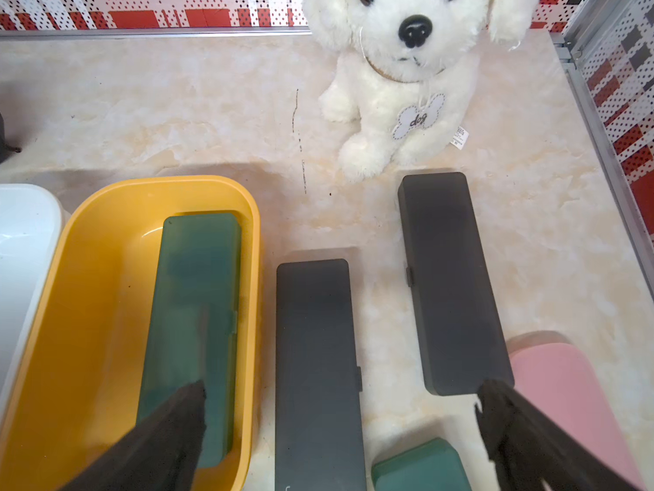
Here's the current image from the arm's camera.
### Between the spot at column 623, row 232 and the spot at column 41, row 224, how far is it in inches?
24.2 in

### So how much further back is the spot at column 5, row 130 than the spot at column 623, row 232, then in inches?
3.0 in

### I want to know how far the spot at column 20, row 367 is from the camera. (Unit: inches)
8.5 in

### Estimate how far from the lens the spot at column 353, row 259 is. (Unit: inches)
12.0 in

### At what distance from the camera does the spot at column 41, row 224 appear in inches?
12.3 in

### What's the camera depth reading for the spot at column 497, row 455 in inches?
3.4 in

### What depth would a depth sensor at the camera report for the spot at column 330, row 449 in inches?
9.0 in

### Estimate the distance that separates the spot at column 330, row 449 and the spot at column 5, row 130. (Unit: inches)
20.2 in

